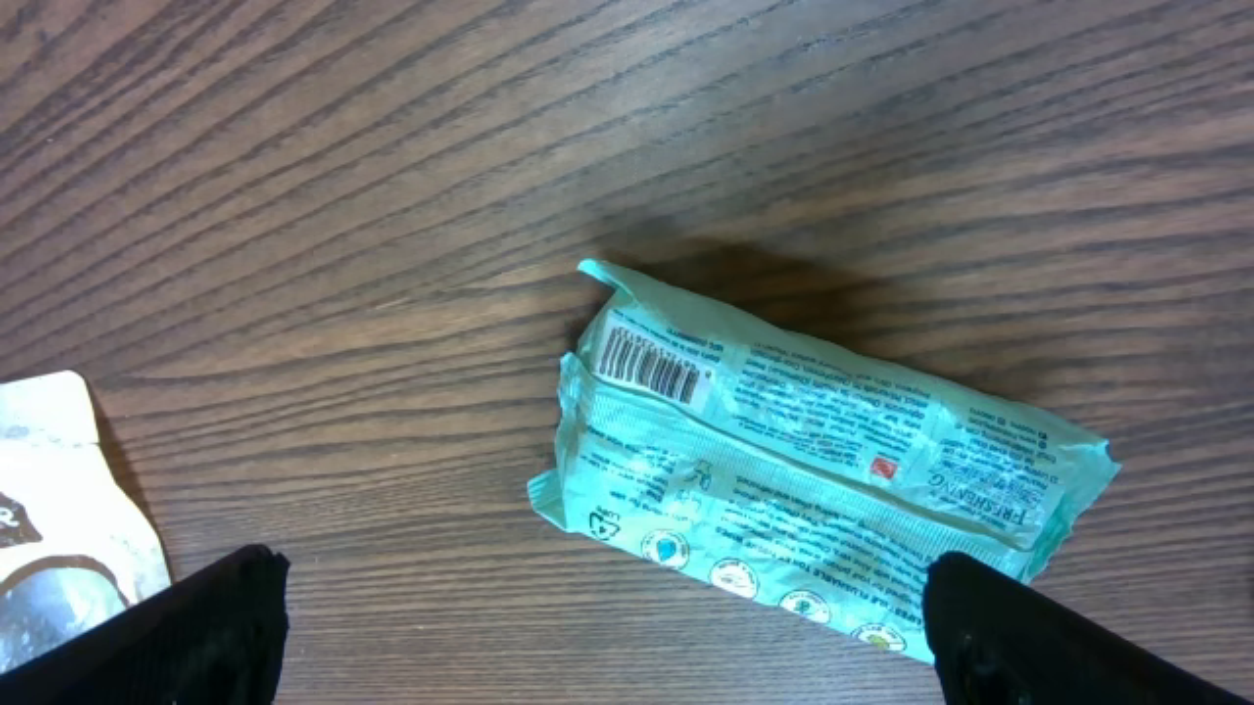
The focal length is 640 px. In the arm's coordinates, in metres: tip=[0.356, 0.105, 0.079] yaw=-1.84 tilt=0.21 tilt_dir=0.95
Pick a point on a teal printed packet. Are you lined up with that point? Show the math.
Teal printed packet: pixel (780, 463)
Going straight down, the gripper lands at: (671, 410)
Gap right in the image ≈ 0.026 m
Gap up in the image ≈ -0.008 m
Image right, in the arm's axes = (cos(yaw), sin(yaw)) = (cos(-1.84), sin(-1.84)) = (-0.266, -0.964)
Image up, in the arm's axes = (-sin(yaw), cos(yaw)) = (0.964, -0.266)
Move = gap right * image right + gap up * image up = 0.026 * (-0.266, -0.964) + (-0.008) * (0.964, -0.266) = (-0.015, -0.023) m
Target = tip + move = (0.356, 0.105) + (-0.015, -0.023) = (0.341, 0.082) m
Distance to move = sqrt((-0.015)^2 + (-0.023)^2) = 0.027 m
Lined up (within 0.02 m)? 0.027 >= 0.02, so no
